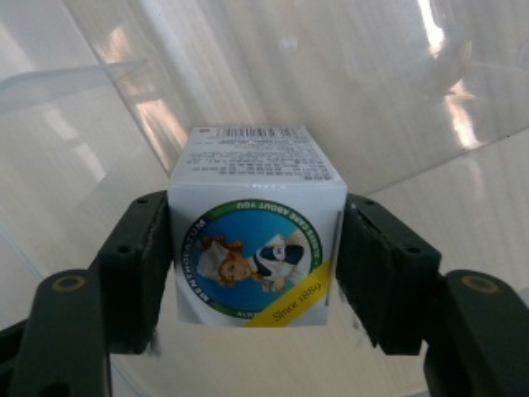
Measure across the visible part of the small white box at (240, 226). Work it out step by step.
True span: about 3.8 cm
Endpoints: (172, 226), (341, 226)
Apparent span = 341 - 172 = 169 px
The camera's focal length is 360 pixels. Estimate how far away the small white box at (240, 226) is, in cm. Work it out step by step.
Depth = focal length * true span / apparent span = 360 * 3.8 / 169 = 8.1 cm
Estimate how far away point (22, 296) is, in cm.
19.2
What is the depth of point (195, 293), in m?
0.086
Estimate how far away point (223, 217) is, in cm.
8.0
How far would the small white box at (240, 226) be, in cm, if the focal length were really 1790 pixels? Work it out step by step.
Depth = focal length * true span / apparent span = 1790 * 3.8 / 169 = 40.2 cm
